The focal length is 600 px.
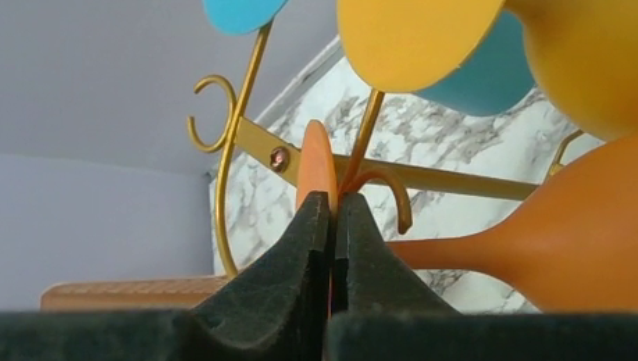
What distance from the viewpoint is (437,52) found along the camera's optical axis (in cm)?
15.1

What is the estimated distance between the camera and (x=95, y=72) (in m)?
0.817

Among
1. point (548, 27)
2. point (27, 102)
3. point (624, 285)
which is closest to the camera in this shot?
point (624, 285)

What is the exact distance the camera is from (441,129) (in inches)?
24.54

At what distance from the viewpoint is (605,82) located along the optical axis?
19.9 cm

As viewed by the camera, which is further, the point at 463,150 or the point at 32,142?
the point at 32,142

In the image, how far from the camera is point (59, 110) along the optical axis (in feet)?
2.920

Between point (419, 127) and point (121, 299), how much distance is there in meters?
0.465

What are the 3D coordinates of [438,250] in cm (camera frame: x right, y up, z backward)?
(3.3, -1.9, -16.8)

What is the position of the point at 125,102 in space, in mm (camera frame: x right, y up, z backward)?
(-280, 116, -895)

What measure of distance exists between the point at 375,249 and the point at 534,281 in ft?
0.258

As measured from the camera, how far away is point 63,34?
736 millimetres

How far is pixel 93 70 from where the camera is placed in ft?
2.663

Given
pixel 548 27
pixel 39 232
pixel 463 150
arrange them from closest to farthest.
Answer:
pixel 548 27
pixel 463 150
pixel 39 232

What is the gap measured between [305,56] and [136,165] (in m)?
0.409

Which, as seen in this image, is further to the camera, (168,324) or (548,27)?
(548,27)

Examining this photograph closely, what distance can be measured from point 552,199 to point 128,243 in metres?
0.949

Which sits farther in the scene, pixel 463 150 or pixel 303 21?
pixel 303 21

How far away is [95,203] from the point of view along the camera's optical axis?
3.370 feet

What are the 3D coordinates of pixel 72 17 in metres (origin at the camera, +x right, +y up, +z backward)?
(-0.286, 0.191, -0.709)

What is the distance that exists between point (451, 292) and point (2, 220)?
69.8 centimetres

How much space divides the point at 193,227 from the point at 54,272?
0.239 meters

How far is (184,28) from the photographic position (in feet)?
2.483
